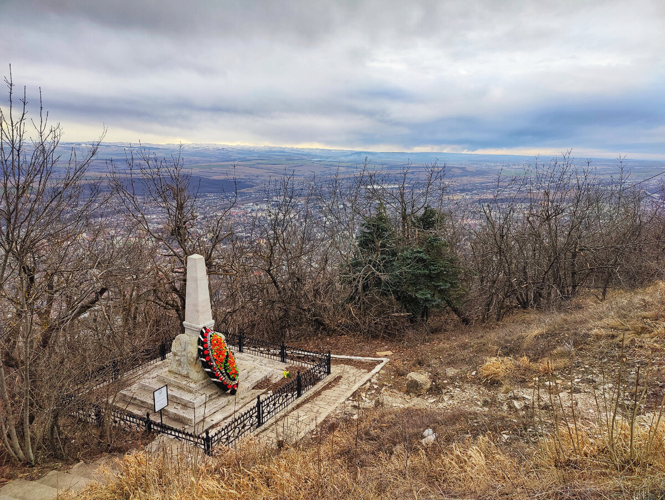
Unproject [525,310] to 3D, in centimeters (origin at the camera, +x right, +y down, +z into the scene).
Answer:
(905, 282, 1680)

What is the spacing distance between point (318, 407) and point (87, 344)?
595cm

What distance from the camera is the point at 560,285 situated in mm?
16516

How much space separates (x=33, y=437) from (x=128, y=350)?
2.11m

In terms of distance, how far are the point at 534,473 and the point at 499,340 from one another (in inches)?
299

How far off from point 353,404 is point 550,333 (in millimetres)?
5998

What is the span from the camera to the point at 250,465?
5172 millimetres

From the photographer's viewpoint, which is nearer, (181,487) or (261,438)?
(181,487)

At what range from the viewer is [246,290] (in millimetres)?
16547

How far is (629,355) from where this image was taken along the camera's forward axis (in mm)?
8031

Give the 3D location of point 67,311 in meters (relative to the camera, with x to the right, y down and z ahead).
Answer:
(-5.80, 1.35, 7.86)

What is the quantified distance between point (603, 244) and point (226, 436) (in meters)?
18.4

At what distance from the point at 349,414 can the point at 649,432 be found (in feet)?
19.1

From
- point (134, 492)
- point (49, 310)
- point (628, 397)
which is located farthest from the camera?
point (49, 310)

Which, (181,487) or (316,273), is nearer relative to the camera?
(181,487)

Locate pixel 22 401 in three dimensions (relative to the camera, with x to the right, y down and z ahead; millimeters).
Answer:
(-5045, 2470, 5844)

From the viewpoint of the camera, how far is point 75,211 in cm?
1032

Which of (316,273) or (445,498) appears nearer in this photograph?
(445,498)

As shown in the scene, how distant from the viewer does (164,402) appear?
24.9ft

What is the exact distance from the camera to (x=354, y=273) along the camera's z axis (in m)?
15.6

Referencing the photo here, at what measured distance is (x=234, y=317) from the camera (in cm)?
1608

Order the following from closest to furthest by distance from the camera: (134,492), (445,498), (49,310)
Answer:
(445,498) → (134,492) → (49,310)

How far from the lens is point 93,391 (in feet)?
24.9
